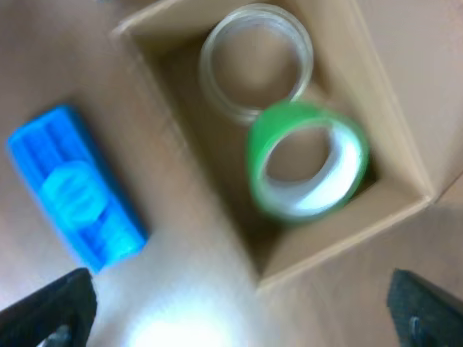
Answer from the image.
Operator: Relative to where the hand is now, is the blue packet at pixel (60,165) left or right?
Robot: left
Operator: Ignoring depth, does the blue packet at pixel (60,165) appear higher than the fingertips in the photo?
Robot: yes
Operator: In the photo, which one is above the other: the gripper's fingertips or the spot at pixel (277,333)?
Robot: the gripper's fingertips
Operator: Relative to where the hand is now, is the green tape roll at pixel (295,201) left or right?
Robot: right
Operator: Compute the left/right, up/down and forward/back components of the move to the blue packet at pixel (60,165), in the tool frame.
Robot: 16.2 cm to the left / 4.5 cm down / 18.2 cm forward
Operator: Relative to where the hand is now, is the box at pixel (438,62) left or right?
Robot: right
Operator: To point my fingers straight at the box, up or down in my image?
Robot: up
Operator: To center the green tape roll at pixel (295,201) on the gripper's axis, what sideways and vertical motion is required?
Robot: 4.2 cm to the right / 7.1 cm down
